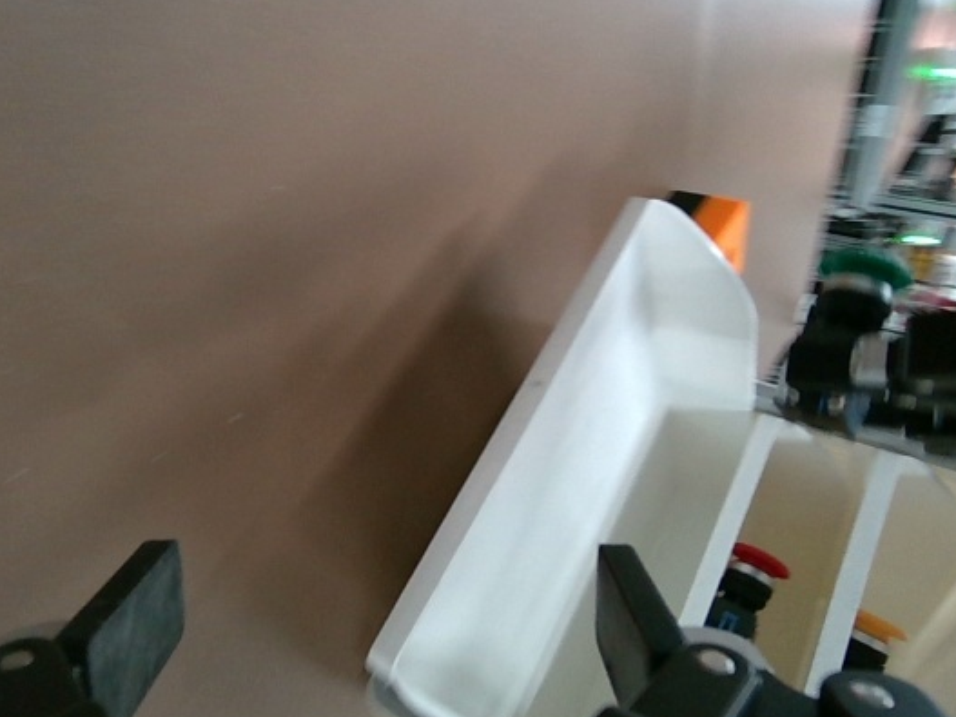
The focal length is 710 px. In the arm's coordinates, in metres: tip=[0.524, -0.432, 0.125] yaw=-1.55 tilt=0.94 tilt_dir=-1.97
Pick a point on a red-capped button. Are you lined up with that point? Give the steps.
Red-capped button: at (755, 563)
Where the gripper would land if it went straight down: (103, 409)
Error right in the image ~ 0.294 m
Error up in the image ~ -0.200 m
Image right, in the arm's axes = (cos(yaw), sin(yaw)) = (cos(-1.55), sin(-1.55)) = (0.021, -1.000)
Image up, in the arm's axes = (-sin(yaw), cos(yaw)) = (1.000, 0.021)
Move = error right * image right + error up * image up = 0.294 * (0.021, -1.000) + (-0.200) * (1.000, 0.021) = (-0.194, -0.298) m
Target = tip + move = (0.524, -0.432) + (-0.194, -0.298) = (0.330, -0.730) m
Length of the move = sqrt((-0.194)**2 + (-0.298)**2) = 0.356 m
Lined up (within 0.02 m)? 0.356 >= 0.02, so no
